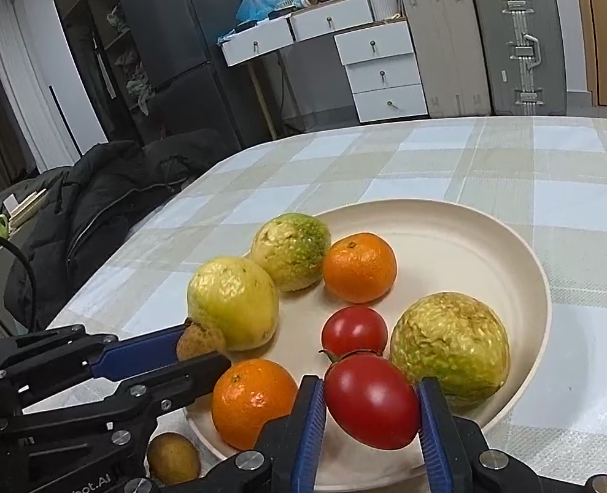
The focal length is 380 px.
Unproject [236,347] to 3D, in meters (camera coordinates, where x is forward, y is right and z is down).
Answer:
(0.200, -0.038, 0.054)

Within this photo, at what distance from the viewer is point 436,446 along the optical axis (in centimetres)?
7.6

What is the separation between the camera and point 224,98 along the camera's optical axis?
6.645ft

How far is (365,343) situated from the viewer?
168 millimetres

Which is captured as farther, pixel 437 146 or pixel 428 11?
pixel 428 11

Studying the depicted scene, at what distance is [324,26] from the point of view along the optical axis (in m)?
1.577

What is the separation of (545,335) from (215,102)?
220.9 cm

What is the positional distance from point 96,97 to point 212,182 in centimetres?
265.6

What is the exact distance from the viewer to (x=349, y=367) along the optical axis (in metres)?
0.112

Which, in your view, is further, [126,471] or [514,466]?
[126,471]

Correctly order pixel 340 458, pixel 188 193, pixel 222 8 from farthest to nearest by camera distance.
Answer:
pixel 222 8 → pixel 188 193 → pixel 340 458

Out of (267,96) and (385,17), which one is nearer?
(385,17)

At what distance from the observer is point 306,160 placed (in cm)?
49.4

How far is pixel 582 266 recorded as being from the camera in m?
0.182

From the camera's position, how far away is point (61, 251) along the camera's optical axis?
0.693m

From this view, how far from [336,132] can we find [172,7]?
1941mm

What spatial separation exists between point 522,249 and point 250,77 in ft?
7.304

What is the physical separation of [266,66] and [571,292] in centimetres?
233.2

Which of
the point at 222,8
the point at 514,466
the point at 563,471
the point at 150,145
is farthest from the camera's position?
the point at 222,8

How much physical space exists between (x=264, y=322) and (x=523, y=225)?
0.186 metres

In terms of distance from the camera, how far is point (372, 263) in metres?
0.205

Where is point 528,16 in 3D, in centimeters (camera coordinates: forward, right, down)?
(104.7, 78.3, -91.9)

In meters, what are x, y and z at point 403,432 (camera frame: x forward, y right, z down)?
(0.099, 0.029, 0.055)
